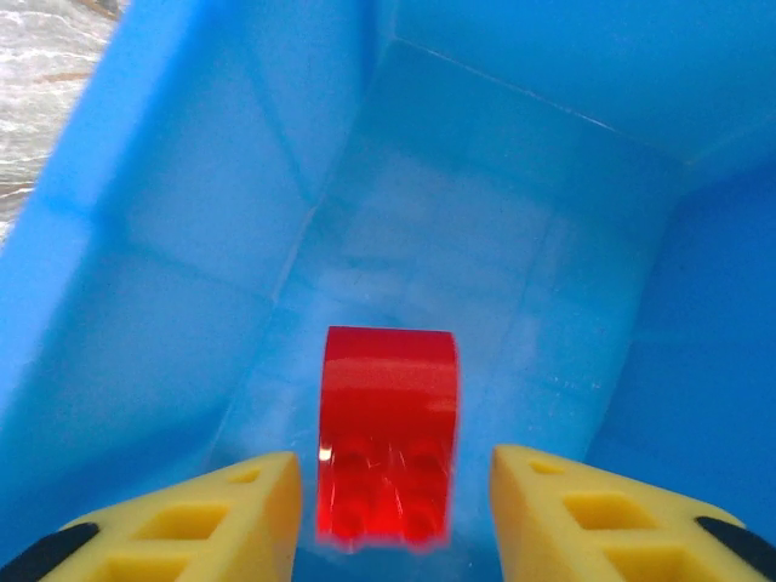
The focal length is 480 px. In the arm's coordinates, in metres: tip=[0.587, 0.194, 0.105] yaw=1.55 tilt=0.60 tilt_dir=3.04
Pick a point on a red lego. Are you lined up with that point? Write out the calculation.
Red lego: pixel (389, 393)
Spot straight below the gripper: (394, 469)
Error right in the picture ≈ -0.001 m
Error up in the picture ≈ 0.015 m
Picture right, in the arm's axes = (cos(yaw), sin(yaw)) = (cos(1.55), sin(1.55)) = (0.021, 1.000)
Picture up, in the arm's axes = (-sin(yaw), cos(yaw)) = (-1.000, 0.021)
Move = error right * picture right + error up * picture up = -0.001 * (0.021, 1.000) + 0.015 * (-1.000, 0.021) = (-0.015, -0.001) m
Target = tip + move = (0.587, 0.194) + (-0.015, -0.001) = (0.572, 0.193) m
Length of the move = sqrt((-0.015)^2 + (-0.001)^2) = 0.015 m
Lined up (within 0.02 m)? 0.015 < 0.02, so yes
